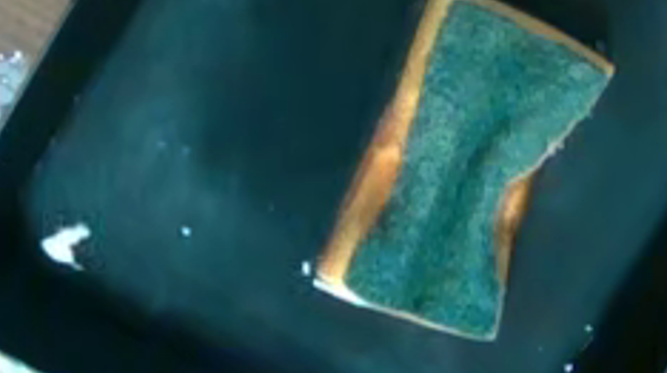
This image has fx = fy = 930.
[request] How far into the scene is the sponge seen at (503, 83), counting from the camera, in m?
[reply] 0.251
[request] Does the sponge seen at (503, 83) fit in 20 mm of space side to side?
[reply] no
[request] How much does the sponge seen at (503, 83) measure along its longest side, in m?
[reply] 0.089
